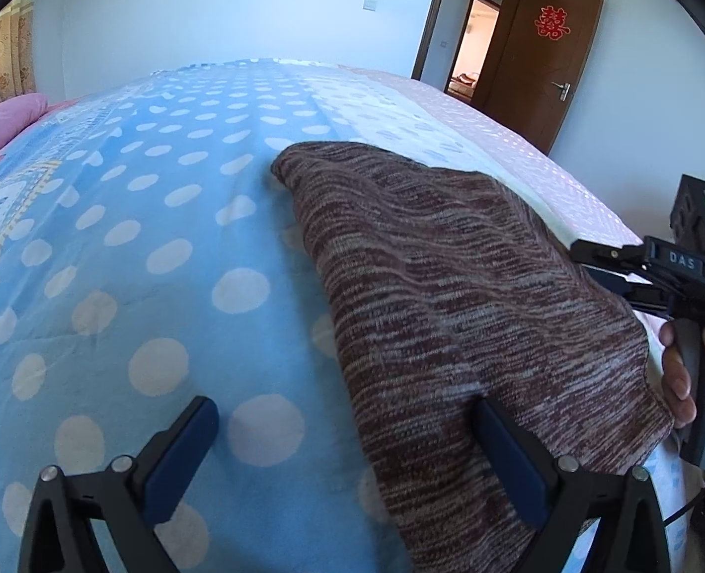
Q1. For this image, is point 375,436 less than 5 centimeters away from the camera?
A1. nope

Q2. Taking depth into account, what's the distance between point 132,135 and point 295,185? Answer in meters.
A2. around 0.290 meters

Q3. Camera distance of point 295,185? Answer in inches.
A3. around 7.3 inches

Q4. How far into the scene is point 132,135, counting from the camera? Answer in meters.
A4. around 0.278 meters

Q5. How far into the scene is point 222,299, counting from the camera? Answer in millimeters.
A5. around 144 millimeters

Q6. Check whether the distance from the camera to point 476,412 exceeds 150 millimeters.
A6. nope

